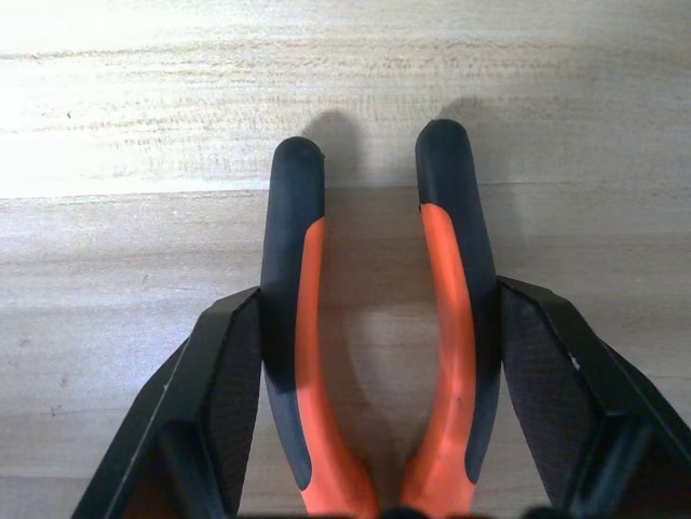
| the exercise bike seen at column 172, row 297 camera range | exercise bike not found |
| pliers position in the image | column 455, row 325 |
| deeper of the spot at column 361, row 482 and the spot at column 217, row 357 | the spot at column 361, row 482 |
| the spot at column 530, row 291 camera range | 85 mm |
